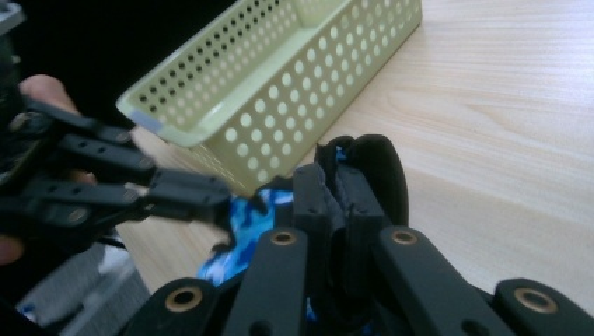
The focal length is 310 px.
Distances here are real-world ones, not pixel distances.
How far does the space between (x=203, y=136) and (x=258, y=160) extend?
0.05m

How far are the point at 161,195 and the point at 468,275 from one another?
16.0 cm

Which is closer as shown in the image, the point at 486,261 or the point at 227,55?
the point at 486,261

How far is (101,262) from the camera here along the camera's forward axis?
144.9cm

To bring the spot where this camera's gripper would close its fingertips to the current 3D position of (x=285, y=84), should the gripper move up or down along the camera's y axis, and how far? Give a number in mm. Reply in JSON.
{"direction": "up", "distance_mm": 69}

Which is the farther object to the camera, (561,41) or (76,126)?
(561,41)

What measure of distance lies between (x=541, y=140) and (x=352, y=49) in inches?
6.07

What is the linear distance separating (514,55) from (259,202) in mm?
235

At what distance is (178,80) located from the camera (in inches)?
14.52

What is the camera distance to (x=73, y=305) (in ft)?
4.36

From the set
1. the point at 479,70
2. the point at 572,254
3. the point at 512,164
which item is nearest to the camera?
the point at 572,254

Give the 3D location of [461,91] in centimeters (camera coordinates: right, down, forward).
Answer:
(13.1, -6.0, 24.0)

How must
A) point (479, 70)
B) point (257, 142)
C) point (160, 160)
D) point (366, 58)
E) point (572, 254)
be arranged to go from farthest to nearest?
1. point (160, 160)
2. point (366, 58)
3. point (479, 70)
4. point (257, 142)
5. point (572, 254)

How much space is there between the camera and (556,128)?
0.612 ft

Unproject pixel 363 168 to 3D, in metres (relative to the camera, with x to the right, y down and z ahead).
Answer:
(0.021, 0.000, 0.097)

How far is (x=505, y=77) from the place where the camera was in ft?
0.76

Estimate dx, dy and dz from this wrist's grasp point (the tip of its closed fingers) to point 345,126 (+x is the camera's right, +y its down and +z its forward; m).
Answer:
(0.035, -0.043, 0.159)

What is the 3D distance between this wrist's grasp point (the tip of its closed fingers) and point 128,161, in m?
0.11

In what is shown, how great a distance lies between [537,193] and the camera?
16.7cm

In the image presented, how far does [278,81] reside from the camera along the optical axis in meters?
0.22

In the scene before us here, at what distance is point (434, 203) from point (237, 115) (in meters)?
0.14

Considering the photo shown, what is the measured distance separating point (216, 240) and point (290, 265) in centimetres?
20.4

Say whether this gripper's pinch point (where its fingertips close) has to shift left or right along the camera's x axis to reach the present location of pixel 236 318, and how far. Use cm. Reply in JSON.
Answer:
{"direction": "left", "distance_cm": 1.8}

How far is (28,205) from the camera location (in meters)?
0.13

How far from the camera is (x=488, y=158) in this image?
193 mm

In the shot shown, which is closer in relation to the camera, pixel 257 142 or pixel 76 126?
pixel 76 126

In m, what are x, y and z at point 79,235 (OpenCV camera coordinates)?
(-0.097, 0.030, 0.135)
